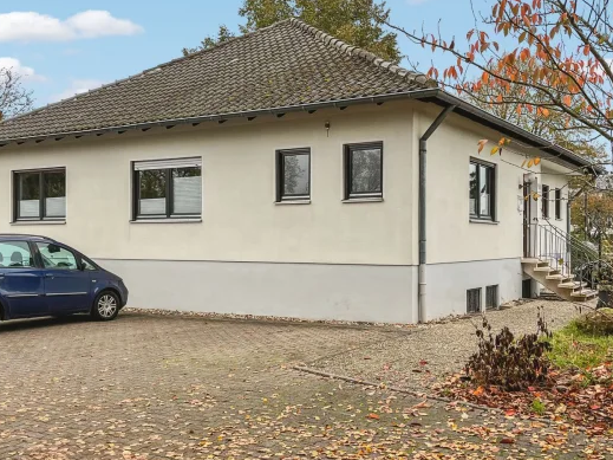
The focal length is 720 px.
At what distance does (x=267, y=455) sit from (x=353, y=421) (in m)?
1.27

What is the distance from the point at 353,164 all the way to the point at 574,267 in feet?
38.0

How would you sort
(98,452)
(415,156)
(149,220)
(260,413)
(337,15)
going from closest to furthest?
(98,452) → (260,413) → (415,156) → (149,220) → (337,15)

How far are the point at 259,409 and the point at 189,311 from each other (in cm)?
893

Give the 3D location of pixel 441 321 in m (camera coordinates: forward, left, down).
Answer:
(13.80, -2.54, 1.73)

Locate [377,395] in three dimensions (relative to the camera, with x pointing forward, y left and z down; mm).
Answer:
(7412, -722, 1696)

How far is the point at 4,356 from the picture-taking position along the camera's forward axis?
976cm

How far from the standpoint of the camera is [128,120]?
15725 millimetres

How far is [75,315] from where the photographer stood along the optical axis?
14.3 metres

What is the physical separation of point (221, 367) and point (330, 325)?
15.0 ft

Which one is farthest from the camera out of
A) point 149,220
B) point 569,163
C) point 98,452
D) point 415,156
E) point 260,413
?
point 569,163

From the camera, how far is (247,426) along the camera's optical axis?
20.1ft

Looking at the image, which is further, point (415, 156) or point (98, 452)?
point (415, 156)

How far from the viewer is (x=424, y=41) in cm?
662

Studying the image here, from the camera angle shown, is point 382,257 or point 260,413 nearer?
point 260,413

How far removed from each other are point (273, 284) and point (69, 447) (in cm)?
910

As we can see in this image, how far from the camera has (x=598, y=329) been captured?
11.6m

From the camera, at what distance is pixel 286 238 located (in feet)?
47.0

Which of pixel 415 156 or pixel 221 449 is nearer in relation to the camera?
pixel 221 449

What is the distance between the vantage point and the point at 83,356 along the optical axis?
9.77 metres

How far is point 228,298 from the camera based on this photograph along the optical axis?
15.0 meters

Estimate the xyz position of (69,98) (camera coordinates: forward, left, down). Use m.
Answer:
(18.99, 6.32, -3.49)

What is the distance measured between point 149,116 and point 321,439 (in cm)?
1116
